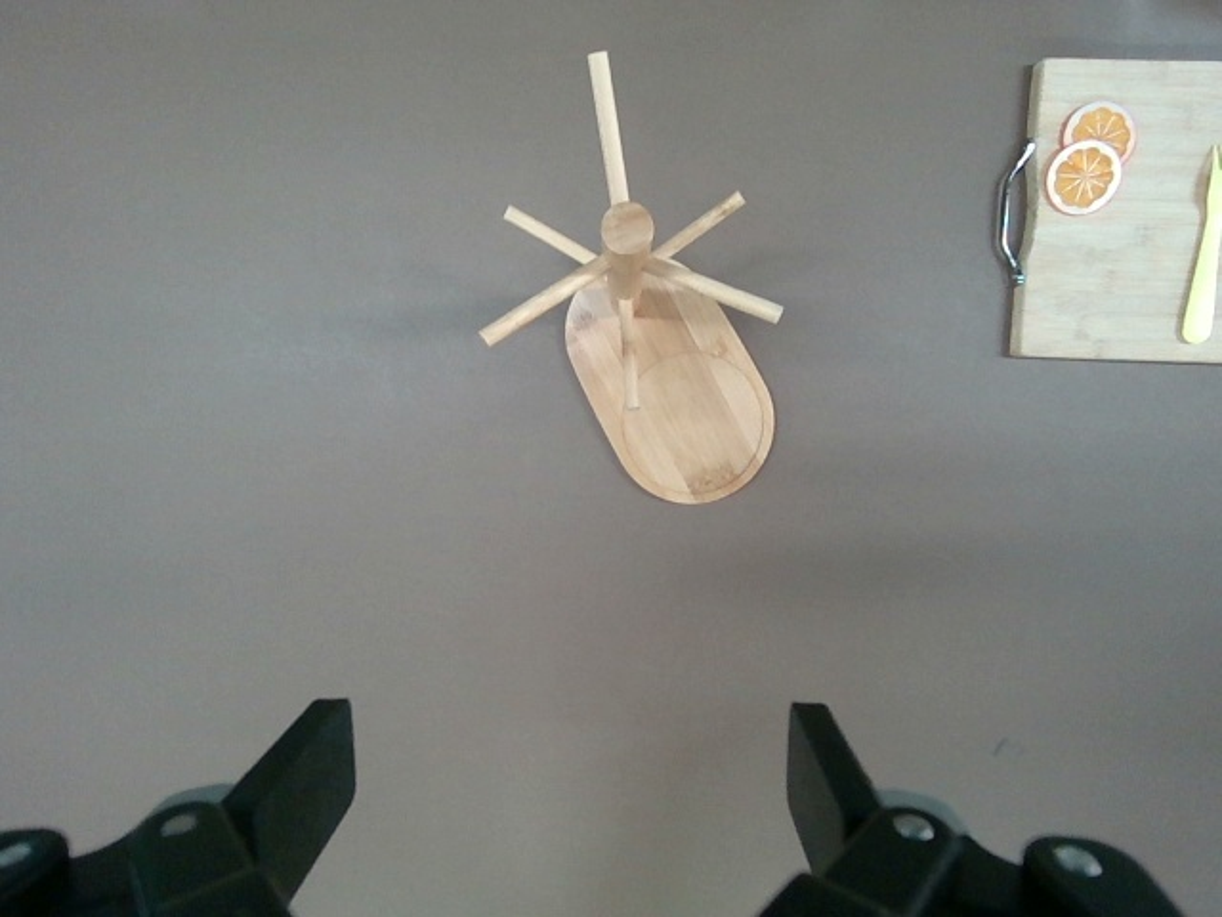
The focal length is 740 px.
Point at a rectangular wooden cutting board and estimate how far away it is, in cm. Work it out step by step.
Position in the image: (1110, 272)
Edge pixels: (1115, 360), (1121, 62)
Span in pixels = √((1121 - 1115)² + (360 - 62)²) = 298 px
Actual span ≈ 23.8 cm
Distance from the camera = focal length × actual span / span in pixels = 740 × 23.8 / 298 = 59.1 cm
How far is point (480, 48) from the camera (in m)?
0.605
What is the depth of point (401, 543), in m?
0.647
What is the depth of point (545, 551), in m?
0.648
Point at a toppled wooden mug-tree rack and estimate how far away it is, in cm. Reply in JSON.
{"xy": [676, 392], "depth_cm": 62.3}
